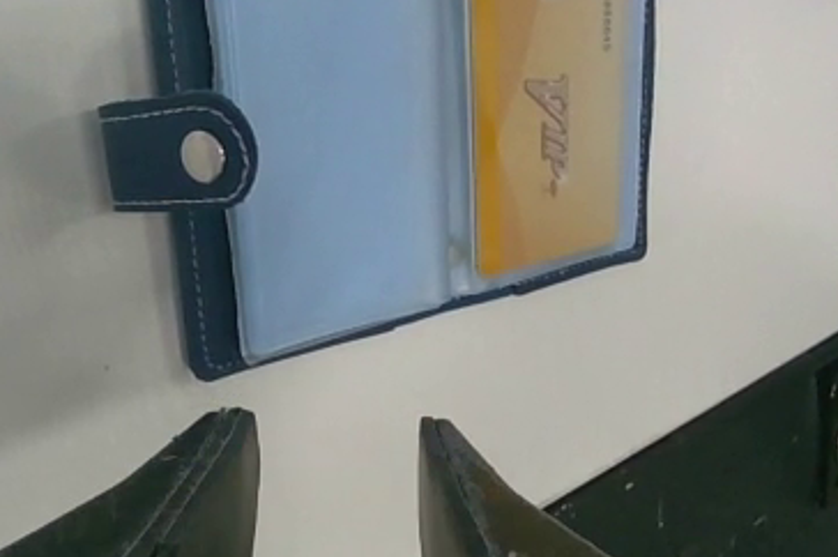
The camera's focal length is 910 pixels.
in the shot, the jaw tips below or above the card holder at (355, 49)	below
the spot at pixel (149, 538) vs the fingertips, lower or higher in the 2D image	lower
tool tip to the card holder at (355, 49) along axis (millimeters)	99
